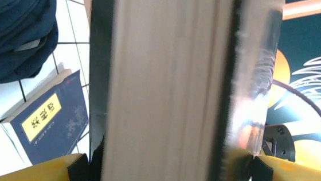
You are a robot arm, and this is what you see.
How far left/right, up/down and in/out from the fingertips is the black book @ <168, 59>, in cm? left 0.1, up 5.3, back 1.6
